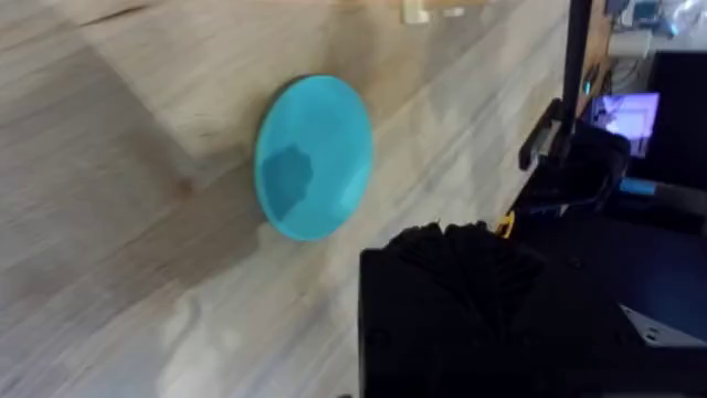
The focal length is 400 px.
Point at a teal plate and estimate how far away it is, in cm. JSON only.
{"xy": [315, 142], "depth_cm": 27.8}
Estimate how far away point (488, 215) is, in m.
0.611
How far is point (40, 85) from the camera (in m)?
0.159
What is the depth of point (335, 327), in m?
0.356
